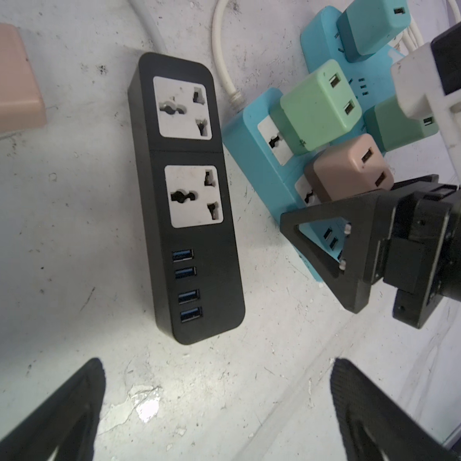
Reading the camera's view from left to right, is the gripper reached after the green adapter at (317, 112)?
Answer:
No
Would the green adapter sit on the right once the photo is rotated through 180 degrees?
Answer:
No
